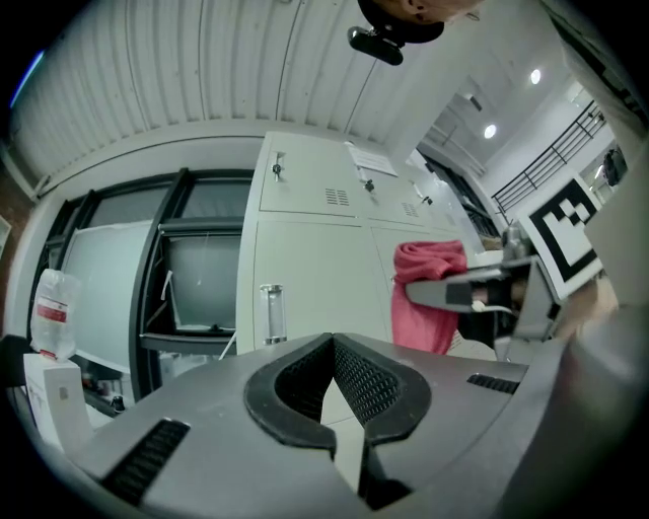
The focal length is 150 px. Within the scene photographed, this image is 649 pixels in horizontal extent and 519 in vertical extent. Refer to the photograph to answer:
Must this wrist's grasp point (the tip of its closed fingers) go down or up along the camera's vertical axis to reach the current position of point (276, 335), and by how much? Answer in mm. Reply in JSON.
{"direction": "down", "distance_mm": 80}

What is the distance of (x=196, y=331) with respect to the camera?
0.899 meters

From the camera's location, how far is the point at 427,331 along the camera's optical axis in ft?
0.453

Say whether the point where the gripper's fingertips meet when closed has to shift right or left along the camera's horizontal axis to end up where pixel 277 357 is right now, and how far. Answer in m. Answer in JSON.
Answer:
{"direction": "left", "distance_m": 0.036}

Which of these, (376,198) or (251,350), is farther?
(376,198)

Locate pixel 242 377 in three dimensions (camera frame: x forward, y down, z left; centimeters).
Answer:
(5.4, 5.4, 3.8)

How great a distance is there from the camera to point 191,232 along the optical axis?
2.982 ft

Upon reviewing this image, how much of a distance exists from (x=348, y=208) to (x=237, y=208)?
126.1cm

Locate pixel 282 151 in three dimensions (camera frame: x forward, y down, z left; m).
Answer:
(0.453, -0.369, 0.156)

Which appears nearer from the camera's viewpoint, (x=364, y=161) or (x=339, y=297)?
(x=339, y=297)

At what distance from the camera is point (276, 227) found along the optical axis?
0.327 meters

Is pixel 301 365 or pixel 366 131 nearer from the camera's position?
pixel 301 365

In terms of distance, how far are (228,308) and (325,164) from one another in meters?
1.134

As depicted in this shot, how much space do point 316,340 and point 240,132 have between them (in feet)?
5.491

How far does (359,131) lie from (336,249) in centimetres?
167.7

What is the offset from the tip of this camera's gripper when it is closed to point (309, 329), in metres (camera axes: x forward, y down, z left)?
(0.151, 0.076, 0.040)

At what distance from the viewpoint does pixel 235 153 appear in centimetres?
110.1

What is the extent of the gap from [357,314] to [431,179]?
89.7 cm

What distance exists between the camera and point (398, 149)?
4.300ft

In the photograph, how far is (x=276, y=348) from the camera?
8.5 cm

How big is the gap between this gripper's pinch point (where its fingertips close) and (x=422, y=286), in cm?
9.6

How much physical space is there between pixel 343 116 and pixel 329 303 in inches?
68.44

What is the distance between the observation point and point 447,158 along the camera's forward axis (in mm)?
3020

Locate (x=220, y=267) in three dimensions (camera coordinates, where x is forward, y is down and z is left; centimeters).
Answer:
(101.2, 6.4, 80.3)

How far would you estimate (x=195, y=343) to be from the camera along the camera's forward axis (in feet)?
2.088

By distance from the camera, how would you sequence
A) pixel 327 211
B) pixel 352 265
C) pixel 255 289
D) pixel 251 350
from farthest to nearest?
pixel 327 211
pixel 352 265
pixel 255 289
pixel 251 350

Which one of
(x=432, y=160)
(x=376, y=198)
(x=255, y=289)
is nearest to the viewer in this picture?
(x=255, y=289)
